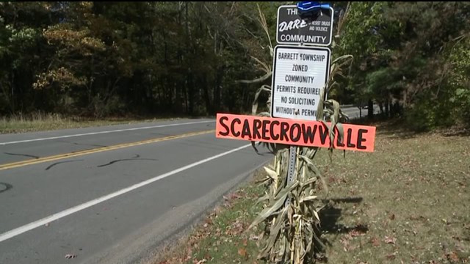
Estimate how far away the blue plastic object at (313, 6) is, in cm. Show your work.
Opposite edges: (296, 6), (330, 6)
Real span ≈ 29.8 cm
Apparent span = 330 - 296 = 34 px
Focal length ≈ 460 px
Depth = focal length · real span / apparent span = 460 · 29.8 / 34 = 403.2 cm
